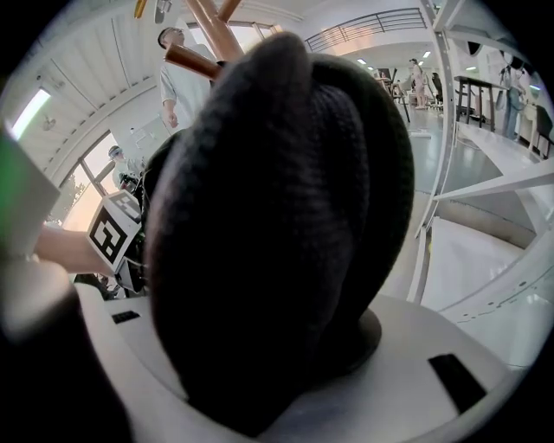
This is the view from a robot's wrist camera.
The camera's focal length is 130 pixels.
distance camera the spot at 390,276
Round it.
52 cm
